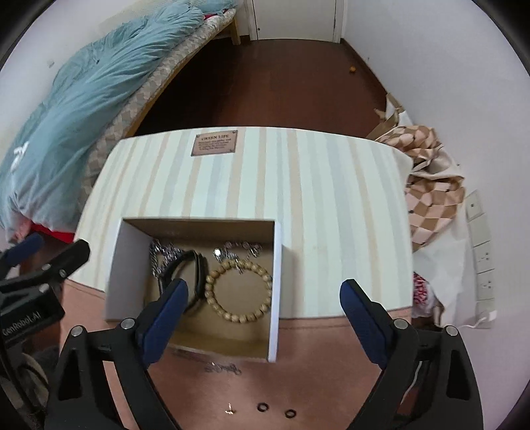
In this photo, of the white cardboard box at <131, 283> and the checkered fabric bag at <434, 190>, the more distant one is the checkered fabric bag.
